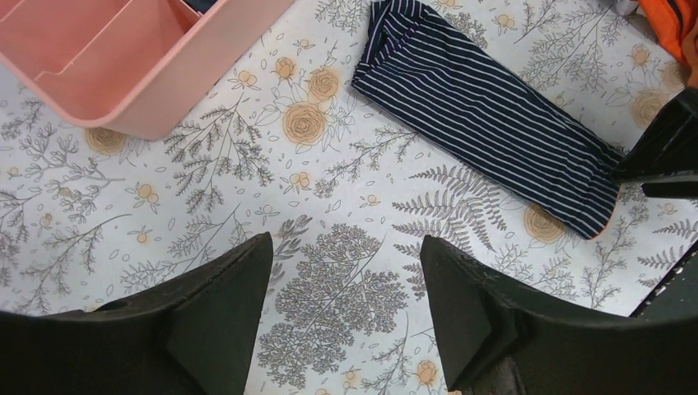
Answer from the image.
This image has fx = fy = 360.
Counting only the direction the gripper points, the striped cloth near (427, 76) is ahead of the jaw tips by 21.1cm.
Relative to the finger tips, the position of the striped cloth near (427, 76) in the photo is higher.
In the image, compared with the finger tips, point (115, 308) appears lower.
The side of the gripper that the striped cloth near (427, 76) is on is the right.
